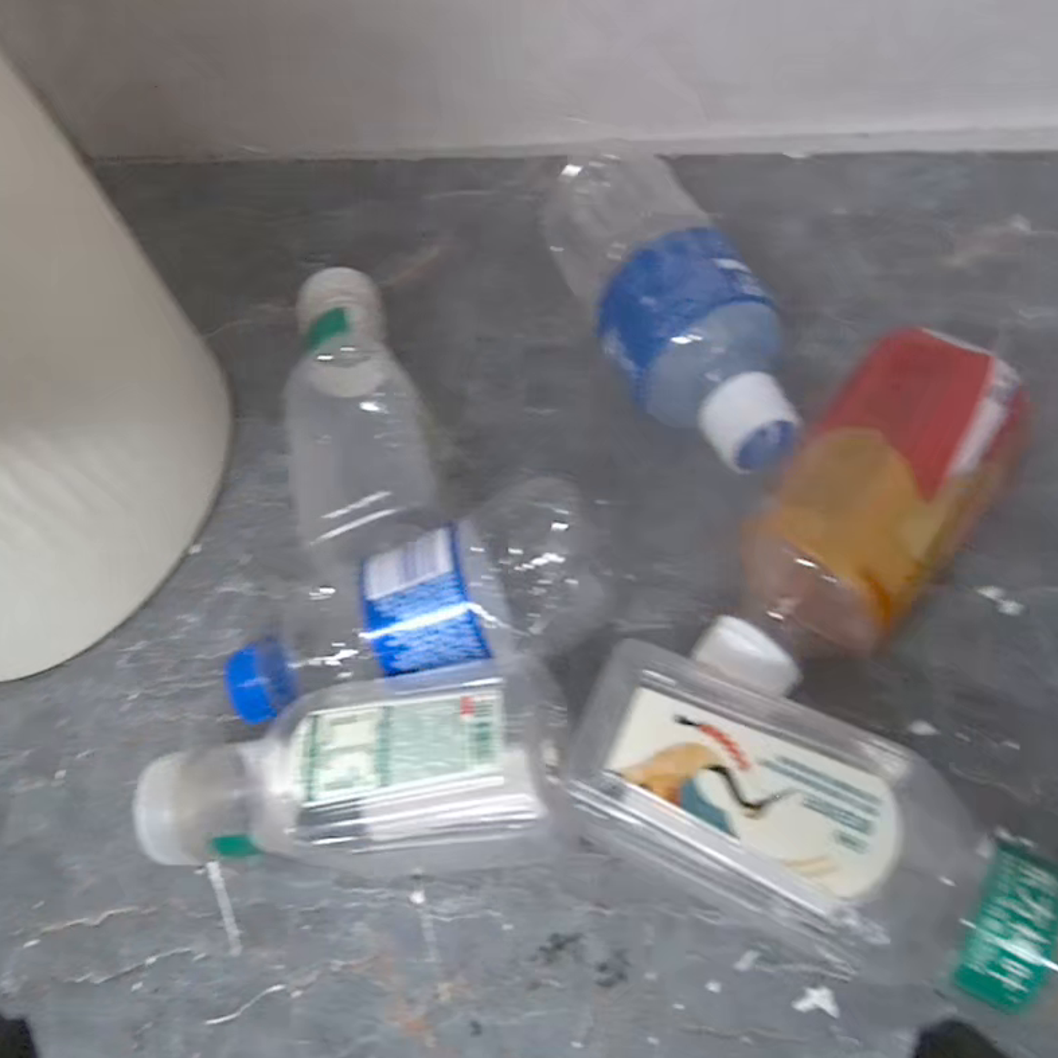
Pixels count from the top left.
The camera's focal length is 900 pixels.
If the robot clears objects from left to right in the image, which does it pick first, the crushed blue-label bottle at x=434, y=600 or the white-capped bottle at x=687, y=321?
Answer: the crushed blue-label bottle
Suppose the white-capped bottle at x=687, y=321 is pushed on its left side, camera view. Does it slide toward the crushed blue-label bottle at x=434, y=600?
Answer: no
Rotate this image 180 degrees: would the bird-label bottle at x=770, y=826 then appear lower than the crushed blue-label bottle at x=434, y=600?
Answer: no
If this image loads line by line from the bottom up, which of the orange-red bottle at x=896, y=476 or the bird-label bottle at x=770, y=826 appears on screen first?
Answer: the bird-label bottle
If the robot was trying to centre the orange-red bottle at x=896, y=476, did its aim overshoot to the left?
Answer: yes
